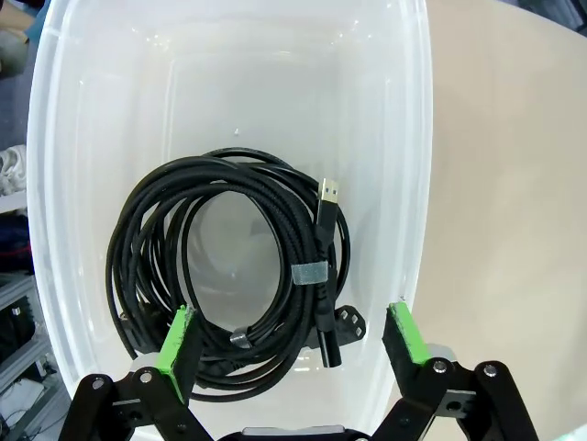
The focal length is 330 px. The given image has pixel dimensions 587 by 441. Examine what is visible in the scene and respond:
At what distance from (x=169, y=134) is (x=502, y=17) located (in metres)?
0.33

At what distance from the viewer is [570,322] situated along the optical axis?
11.64 inches

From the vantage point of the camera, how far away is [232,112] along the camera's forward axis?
24.7cm

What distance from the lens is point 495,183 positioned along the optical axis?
0.26 metres

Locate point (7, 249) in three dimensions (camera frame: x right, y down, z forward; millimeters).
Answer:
(-1261, 101, 1087)

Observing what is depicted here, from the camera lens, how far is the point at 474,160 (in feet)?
0.85

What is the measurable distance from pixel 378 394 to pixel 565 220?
0.28 meters

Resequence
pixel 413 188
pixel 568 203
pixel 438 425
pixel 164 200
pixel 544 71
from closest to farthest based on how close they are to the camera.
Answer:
pixel 413 188, pixel 164 200, pixel 544 71, pixel 568 203, pixel 438 425

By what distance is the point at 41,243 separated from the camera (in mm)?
153

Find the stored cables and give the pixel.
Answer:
[316, 249]

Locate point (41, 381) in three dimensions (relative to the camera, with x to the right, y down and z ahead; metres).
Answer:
(-1.209, 0.749, 1.152)

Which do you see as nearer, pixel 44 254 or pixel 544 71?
pixel 44 254

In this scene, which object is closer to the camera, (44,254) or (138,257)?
(44,254)

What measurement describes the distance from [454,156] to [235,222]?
7.68 inches

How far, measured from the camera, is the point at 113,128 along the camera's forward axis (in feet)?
0.73

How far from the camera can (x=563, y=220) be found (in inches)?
10.65

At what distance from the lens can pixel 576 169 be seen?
260 mm

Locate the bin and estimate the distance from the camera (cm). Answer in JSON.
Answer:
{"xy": [413, 139], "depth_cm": 14.9}

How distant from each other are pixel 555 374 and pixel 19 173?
1755 millimetres
